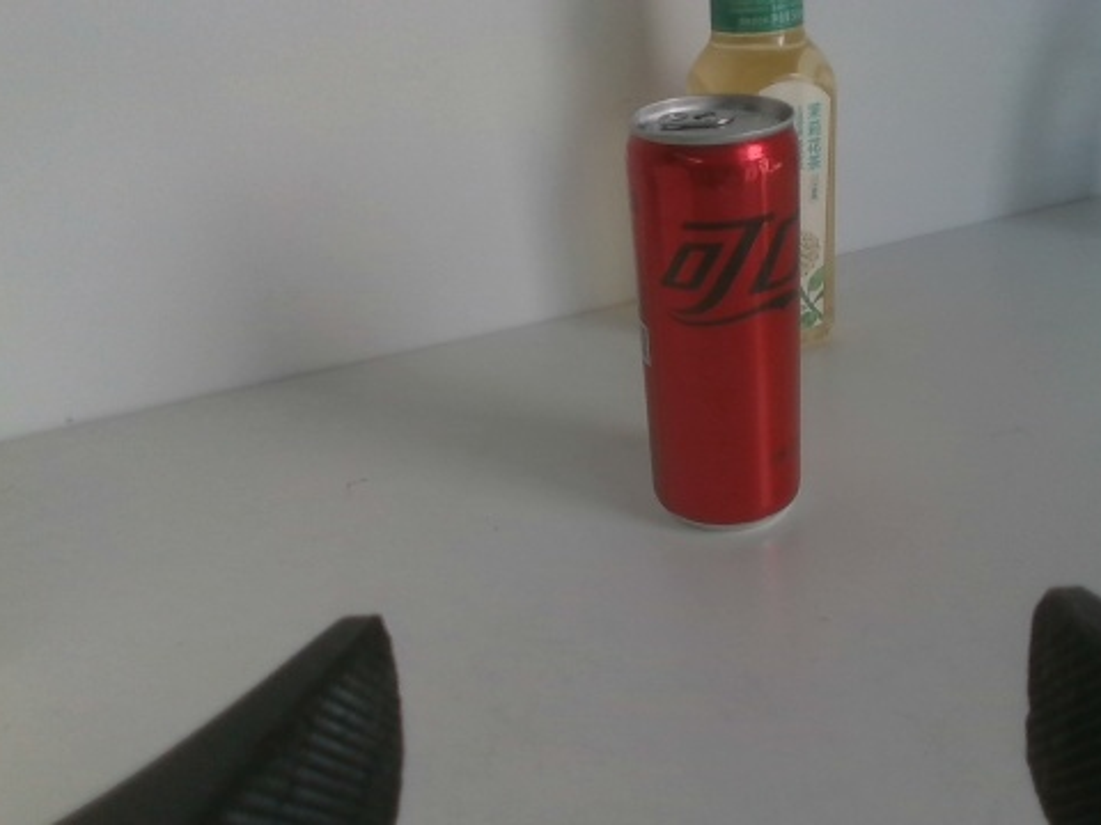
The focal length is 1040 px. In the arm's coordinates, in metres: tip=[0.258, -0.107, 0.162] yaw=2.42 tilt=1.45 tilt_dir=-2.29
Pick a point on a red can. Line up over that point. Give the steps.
Red can: at (714, 145)
Going straight down, the gripper lands: below the image
Gap right in the image ≈ 0.006 m
Gap up in the image ≈ 0.224 m
Image right, in the arm's axes = (cos(yaw), sin(yaw)) = (cos(2.42), sin(2.42)) = (-0.751, 0.661)
Image up, in the arm's axes = (-sin(yaw), cos(yaw)) = (-0.661, -0.751)
Move = gap right * image right + gap up * image up = 0.006 * (-0.751, 0.661) + 0.224 * (-0.661, -0.751) = (-0.153, -0.164) m
Goal = tip + move = (0.258, -0.107) + (-0.153, -0.164) = (0.105, -0.271) m
Length of the move = sqrt((-0.153)^2 + (-0.164)^2) = 0.224 m
Lined up already (within 0.02 m)? 0.224 >= 0.02, so no
